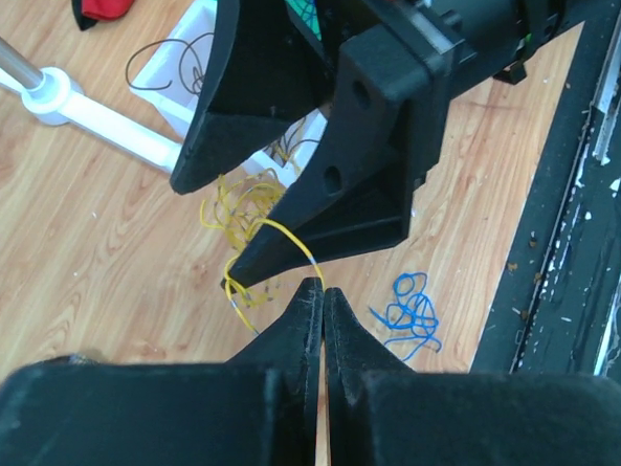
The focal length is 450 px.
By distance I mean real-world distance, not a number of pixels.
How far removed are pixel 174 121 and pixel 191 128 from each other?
0.272 meters

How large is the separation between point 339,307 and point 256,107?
11.1 centimetres

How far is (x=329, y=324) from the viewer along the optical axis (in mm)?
108

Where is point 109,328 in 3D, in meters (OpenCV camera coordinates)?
(-0.198, 0.094, 0.450)

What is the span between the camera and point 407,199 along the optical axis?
0.519ft

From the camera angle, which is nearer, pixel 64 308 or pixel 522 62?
pixel 522 62

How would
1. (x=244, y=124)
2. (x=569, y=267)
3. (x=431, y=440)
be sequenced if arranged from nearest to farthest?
(x=431, y=440), (x=244, y=124), (x=569, y=267)

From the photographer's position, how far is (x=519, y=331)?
0.417 metres

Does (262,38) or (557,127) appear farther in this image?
(557,127)

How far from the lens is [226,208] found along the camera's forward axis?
0.467 metres

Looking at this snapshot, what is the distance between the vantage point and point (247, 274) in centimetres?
18.1

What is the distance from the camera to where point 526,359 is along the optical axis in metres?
0.401

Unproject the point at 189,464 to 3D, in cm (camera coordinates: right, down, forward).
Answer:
(-0.8, 1.5, 3.0)

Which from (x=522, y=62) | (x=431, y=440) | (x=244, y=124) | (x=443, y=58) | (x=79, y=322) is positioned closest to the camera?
(x=431, y=440)

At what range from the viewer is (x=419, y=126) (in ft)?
0.391

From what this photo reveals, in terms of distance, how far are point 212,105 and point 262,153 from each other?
0.227 metres

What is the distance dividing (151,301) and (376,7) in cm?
40.2

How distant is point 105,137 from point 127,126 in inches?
1.13

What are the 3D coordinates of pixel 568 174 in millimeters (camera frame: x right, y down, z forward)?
(261, -59, 446)

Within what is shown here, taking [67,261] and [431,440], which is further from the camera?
[67,261]

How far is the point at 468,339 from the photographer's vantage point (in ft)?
1.347

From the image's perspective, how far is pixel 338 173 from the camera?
0.144 metres

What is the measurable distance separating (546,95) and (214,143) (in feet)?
1.340
